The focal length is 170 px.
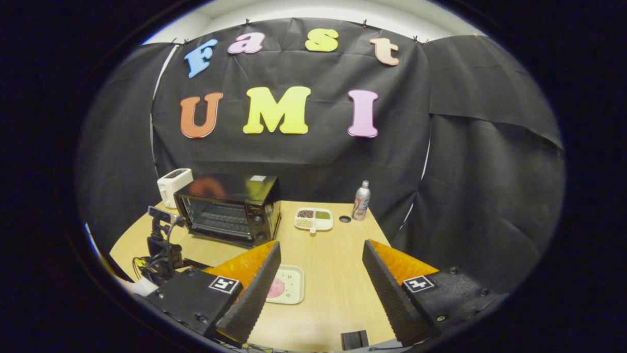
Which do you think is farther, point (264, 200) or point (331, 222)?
point (331, 222)

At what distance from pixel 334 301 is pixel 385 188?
0.719 m

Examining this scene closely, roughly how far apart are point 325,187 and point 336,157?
0.594 feet

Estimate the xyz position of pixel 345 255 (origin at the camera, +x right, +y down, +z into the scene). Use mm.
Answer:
(100, 285, 461)

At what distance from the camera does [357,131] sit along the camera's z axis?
2.476ft

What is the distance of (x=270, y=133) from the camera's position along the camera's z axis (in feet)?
2.475

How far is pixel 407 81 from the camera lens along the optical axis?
66.7 centimetres

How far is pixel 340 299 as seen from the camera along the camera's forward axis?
29.0 cm

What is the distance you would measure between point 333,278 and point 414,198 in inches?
31.22

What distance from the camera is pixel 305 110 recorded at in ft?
2.406

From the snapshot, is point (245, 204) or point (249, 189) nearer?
point (245, 204)

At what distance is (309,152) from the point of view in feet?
2.573

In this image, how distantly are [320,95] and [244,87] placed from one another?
1.328 ft

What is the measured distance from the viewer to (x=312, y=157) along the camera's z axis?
2.596 feet

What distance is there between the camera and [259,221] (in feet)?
1.351

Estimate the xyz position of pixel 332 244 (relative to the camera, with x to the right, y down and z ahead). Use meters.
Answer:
(0.063, 0.263, 0.510)

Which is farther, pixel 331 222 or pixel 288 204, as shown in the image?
pixel 288 204

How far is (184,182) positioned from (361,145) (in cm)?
89.7

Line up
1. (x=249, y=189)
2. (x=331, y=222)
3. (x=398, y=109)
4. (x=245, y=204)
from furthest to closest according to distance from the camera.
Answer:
1. (x=398, y=109)
2. (x=331, y=222)
3. (x=249, y=189)
4. (x=245, y=204)

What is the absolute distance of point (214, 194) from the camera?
425 mm

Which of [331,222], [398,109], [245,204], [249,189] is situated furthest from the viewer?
[398,109]

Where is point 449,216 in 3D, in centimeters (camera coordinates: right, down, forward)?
(69.5, 22.7, 59.7)

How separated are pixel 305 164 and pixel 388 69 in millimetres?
781
